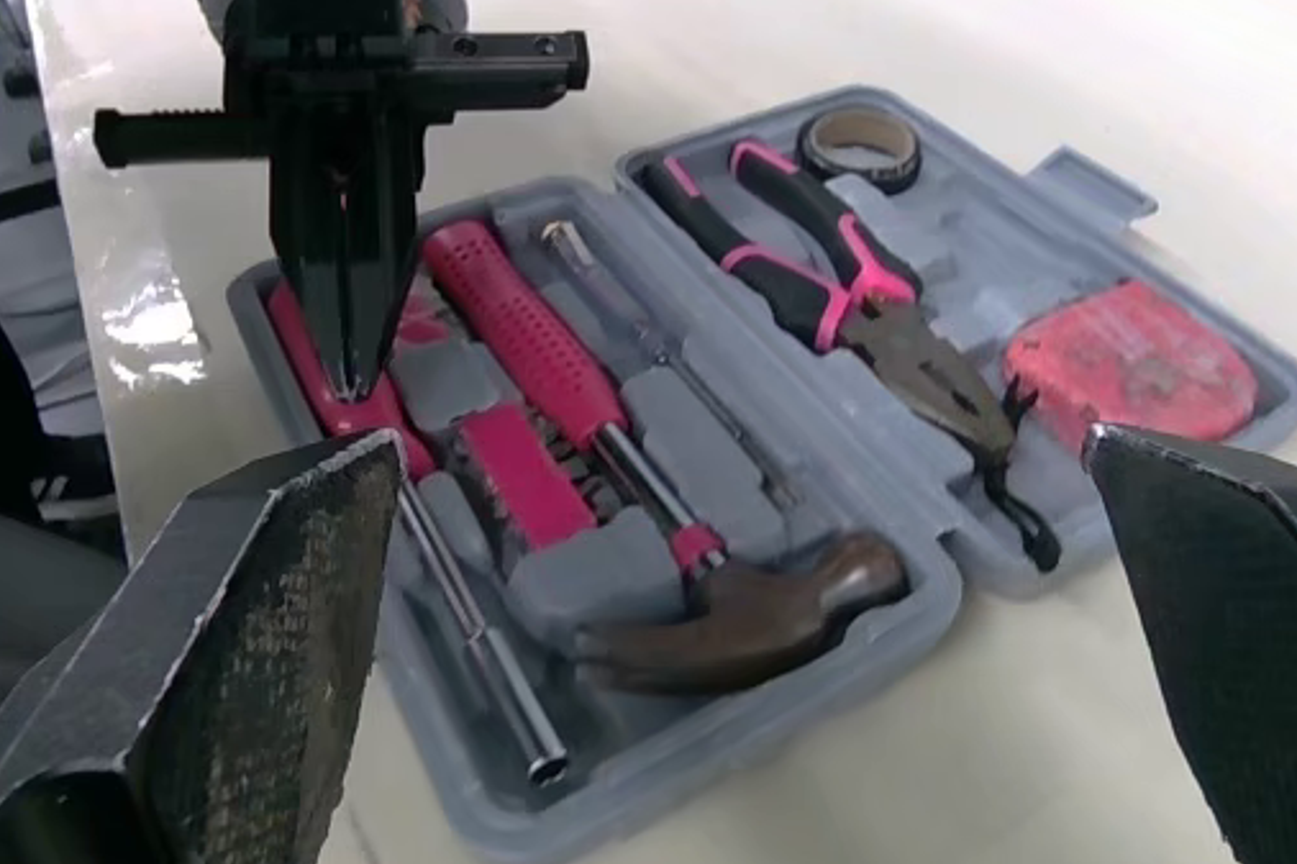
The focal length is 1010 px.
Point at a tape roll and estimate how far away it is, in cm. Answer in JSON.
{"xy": [862, 144], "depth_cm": 35.8}
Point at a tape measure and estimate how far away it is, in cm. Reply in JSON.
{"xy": [1123, 365], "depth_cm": 26.6}
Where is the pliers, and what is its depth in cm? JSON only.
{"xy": [842, 285], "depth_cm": 30.1}
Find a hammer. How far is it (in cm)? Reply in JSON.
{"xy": [739, 616], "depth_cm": 21.5}
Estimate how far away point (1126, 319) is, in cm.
27.9
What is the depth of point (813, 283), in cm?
28.8
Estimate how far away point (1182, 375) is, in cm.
26.4
